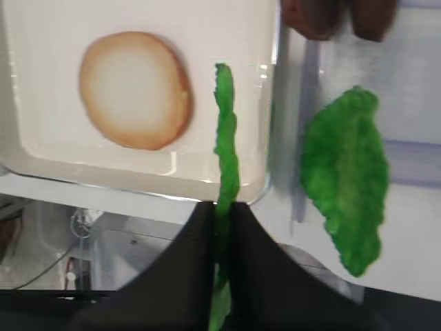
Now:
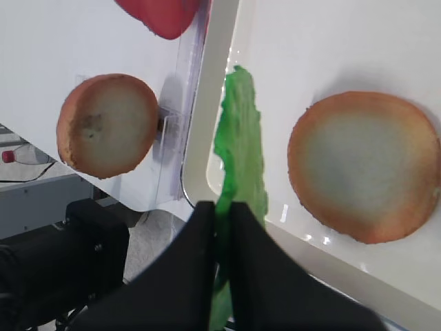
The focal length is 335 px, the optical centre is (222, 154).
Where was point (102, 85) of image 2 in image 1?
out of view
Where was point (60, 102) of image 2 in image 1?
out of view
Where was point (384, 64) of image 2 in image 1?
[130, 10]
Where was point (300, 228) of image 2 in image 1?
[115, 161]
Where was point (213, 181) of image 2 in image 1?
[31, 147]
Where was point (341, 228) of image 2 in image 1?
[137, 144]
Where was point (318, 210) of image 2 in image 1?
[117, 137]
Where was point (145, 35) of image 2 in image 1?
out of view
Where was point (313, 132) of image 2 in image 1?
[93, 73]
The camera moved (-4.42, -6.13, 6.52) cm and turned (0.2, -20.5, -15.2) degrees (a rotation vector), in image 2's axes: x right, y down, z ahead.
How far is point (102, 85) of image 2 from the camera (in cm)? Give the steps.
Same point in image 1: out of view, so can't triangulate
Depth by eye ≈ 26.8 cm
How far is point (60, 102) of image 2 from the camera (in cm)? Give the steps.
Same point in image 1: out of view, so can't triangulate
Depth by eye ≈ 44.3 cm
